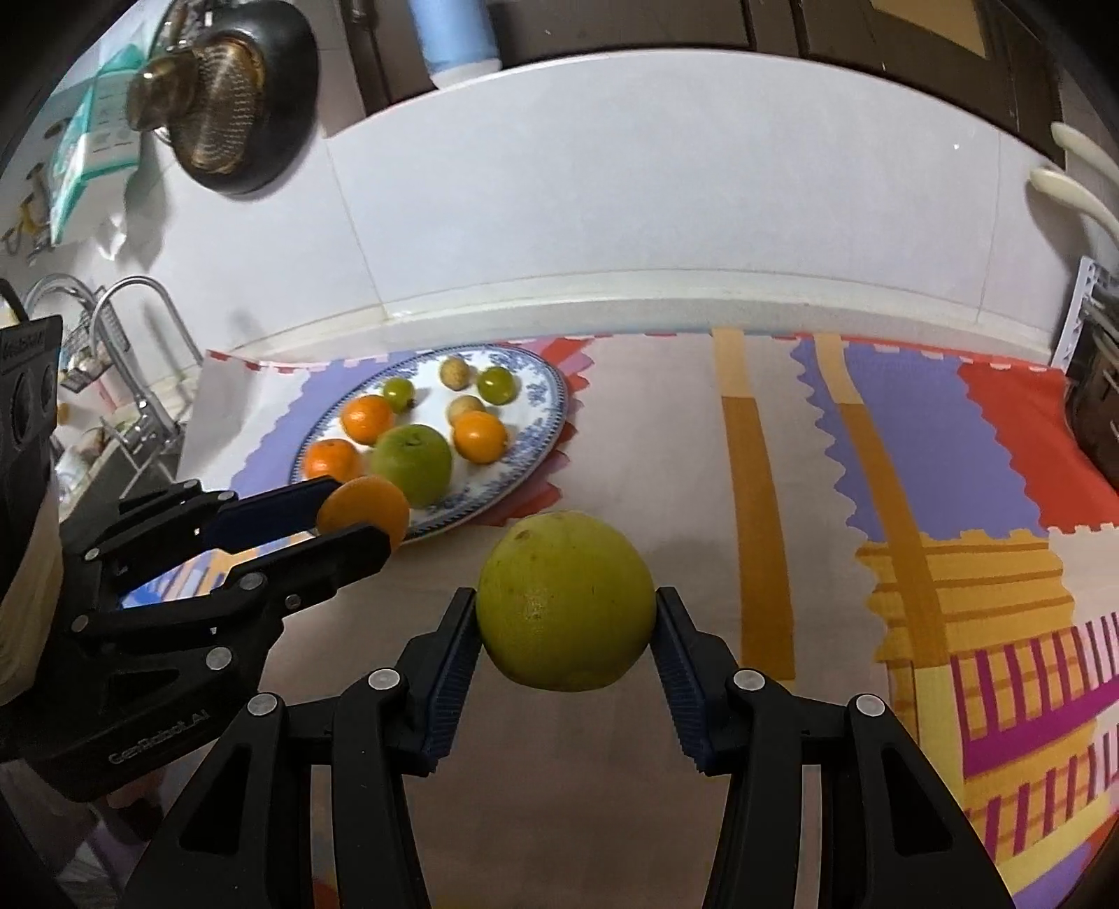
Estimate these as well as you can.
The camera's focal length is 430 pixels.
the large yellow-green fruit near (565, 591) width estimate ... 1.7 in
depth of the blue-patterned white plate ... 11.0 in
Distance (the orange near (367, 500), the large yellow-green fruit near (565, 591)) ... 3.3 in
